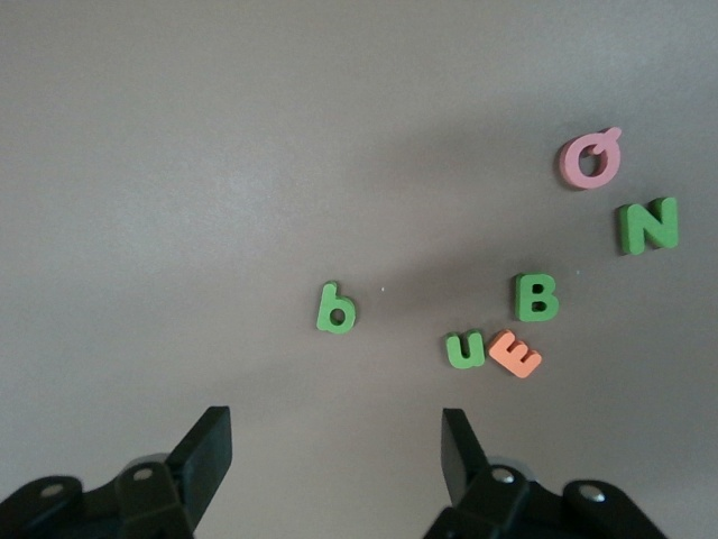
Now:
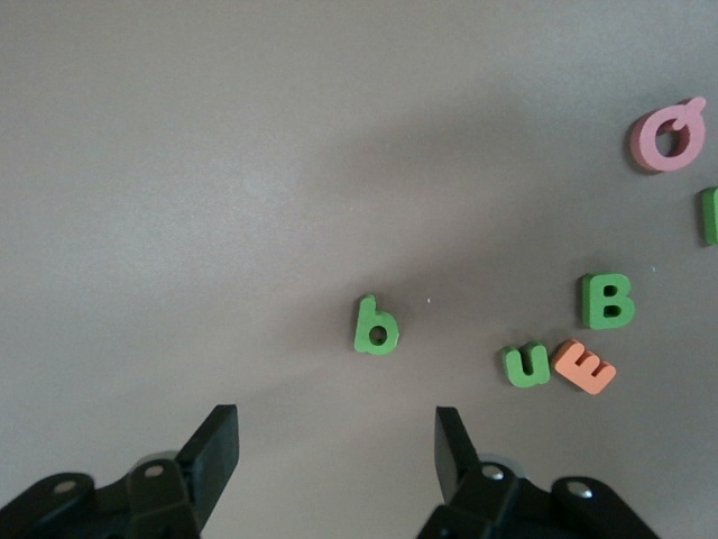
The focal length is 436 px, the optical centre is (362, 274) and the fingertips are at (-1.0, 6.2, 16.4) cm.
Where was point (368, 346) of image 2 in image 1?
[329, 325]
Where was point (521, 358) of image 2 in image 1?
[460, 343]
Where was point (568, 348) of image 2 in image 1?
[501, 337]
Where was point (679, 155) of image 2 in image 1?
[598, 175]
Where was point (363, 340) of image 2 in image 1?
[325, 320]
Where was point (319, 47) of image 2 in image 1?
[296, 68]
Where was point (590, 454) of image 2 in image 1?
[519, 432]
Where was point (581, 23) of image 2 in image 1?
[520, 59]
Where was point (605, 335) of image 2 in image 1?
[533, 327]
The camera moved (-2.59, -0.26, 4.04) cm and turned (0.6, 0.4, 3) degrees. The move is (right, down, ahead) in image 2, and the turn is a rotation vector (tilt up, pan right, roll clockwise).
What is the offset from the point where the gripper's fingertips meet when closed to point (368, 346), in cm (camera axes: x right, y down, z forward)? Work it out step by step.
Same point in image 1: (329, 325)
Lens distortion: small
Without the rotation = (329, 325) rotated by (-0.6, -0.4, -3) degrees = (329, 331)
Parallax in x = 329 - 368 = -39 px
Pixels from centre = 329 - 362 = -33 px
Depth = (focal length · move right - pixels from centre · move ahead) / parallax = (436 · (-2.59) - (-33) · 4.04) / (-39) = (-1129.24 - (-133.32)) / (-39) = -995.92 / (-39) = 25.5 cm
Right of the camera = (x - centre x) · depth / focal length = (368 - 362) · 25.5 / 436 = 0.4 cm
Down from the camera = (y - centre y) · depth / focal length = (346 - 274) · 25.5 / 436 = 4.2 cm
Offset = (right, down, depth) - fingertips = (0.4, 4.2, 25.5) - (-1.0, 6.2, 16.4) = (1.4, -2.0, 9.1) cm
Between the fingers? no
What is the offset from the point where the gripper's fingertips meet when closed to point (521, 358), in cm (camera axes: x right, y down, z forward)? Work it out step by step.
Same point in image 1: (460, 343)
Lens distortion: small
Without the rotation = (460, 343) rotated by (-0.6, -0.4, -3) degrees = (461, 342)
Parallax in x = 461 - 521 = -60 px
Pixels from centre = 461 - 362 = 99 px
Depth = (focal length · move right - pixels from centre · move ahead) / parallax = (436 · (-2.59) - 99 · 4.04) / (-60) = (-1129.24 - 399.96) / (-60) = -1529.2 / (-60) = 25.5 cm
Right of the camera = (x - centre x) · depth / focal length = (521 - 362) · 25.5 / 436 = 9.3 cm
Down from the camera = (y - centre y) · depth / focal length = (358 - 274) · 25.5 / 436 = 4.9 cm
Offset = (right, down, depth) - fingertips = (9.3, 4.9, 25.5) - (-1.0, 6.2, 16.4) = (10.3, -1.3, 9.1) cm
Between the fingers? no
